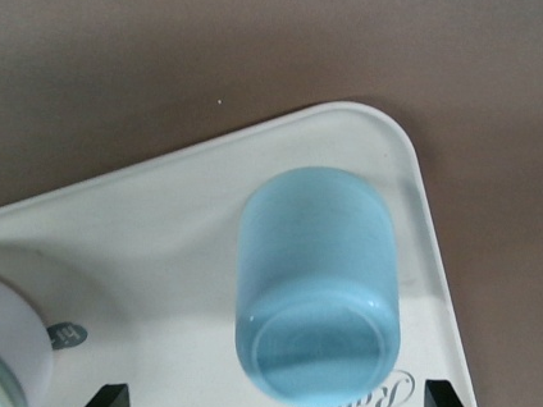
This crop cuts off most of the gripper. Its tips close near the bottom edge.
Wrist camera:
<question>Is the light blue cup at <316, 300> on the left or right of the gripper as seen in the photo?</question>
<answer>Hmm, right.</answer>
